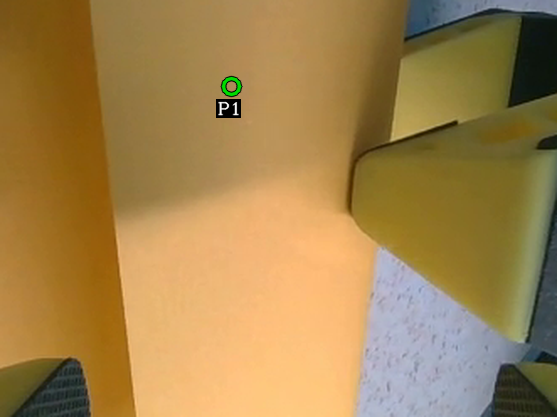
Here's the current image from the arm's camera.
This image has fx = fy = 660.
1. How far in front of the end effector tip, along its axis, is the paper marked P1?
3 centimetres.
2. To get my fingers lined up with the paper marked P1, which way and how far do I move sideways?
1 centimetre to the left.
